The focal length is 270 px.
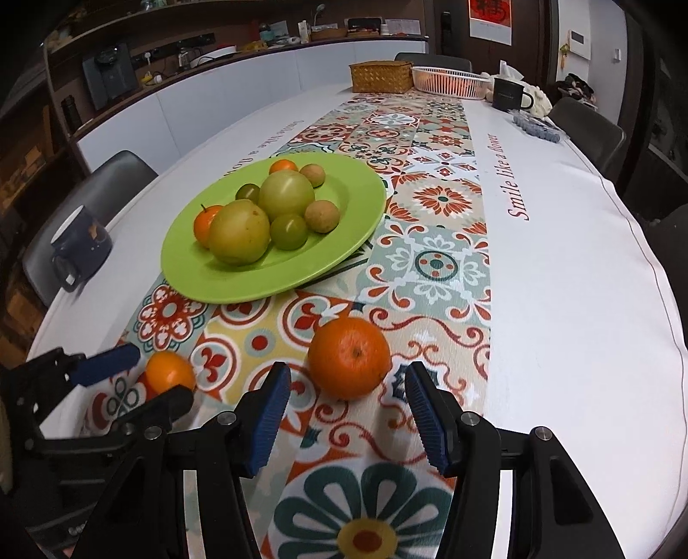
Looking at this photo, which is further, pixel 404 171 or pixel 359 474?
pixel 404 171

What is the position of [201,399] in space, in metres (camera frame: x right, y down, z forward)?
(-0.093, 0.065, 0.140)

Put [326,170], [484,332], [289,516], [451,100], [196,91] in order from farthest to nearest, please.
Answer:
[196,91], [451,100], [326,170], [484,332], [289,516]

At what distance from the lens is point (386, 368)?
0.12 meters

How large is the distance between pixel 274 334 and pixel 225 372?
0.135 ft

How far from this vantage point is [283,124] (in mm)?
458

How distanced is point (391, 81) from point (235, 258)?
715 millimetres

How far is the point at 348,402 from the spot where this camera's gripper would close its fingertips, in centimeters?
2.1

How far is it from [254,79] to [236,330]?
157.4cm

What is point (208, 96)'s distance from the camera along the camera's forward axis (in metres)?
0.84

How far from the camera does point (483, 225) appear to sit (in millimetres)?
208

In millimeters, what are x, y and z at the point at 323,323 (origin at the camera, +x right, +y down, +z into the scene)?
(-16, 17, 166)

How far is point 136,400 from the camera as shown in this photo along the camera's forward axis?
13.9 cm

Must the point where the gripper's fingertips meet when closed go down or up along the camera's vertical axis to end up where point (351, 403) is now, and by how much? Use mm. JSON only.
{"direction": "down", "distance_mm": 21}

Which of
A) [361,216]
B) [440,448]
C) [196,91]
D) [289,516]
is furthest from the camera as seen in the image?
[196,91]

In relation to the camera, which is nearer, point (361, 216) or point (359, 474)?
point (359, 474)

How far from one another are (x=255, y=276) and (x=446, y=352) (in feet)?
0.44

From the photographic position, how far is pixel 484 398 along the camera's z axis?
12.6 cm

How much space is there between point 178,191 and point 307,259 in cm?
31.9

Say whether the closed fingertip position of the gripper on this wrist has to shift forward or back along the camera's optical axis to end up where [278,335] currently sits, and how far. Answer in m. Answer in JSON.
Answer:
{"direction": "forward", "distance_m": 0.035}

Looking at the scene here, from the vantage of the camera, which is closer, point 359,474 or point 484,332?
point 359,474

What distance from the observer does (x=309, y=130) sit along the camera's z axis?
401mm

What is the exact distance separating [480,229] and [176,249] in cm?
27.6

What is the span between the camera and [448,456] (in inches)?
2.55

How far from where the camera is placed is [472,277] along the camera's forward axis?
0.18 meters

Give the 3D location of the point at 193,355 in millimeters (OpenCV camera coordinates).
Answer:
(-108, 41, 160)

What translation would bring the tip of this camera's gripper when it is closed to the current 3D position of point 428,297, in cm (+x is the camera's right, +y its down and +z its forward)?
(5.2, -3.5, 4.1)
